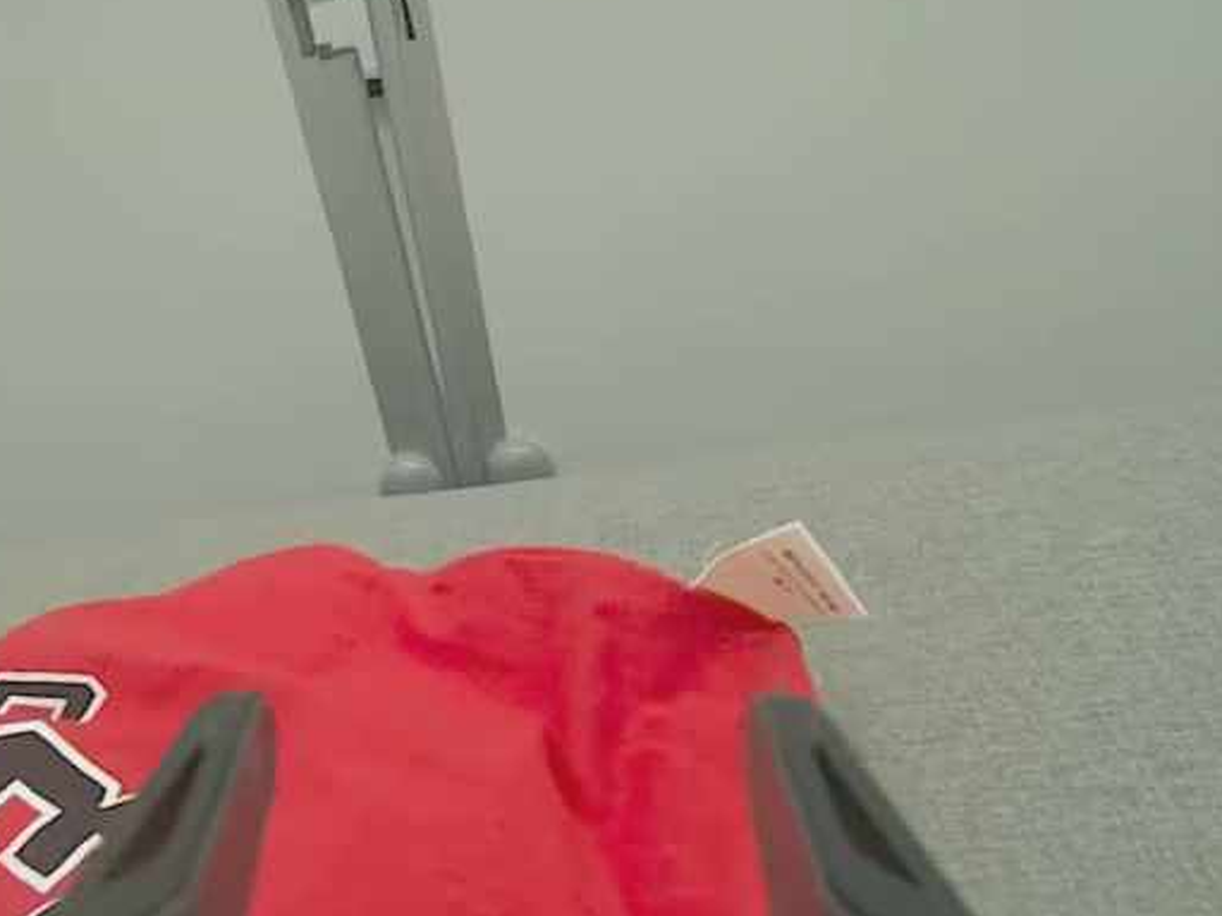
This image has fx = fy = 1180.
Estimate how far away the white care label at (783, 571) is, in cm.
23.8
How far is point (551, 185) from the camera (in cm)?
61.8
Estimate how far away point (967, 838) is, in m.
0.243
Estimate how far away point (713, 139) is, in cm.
59.5
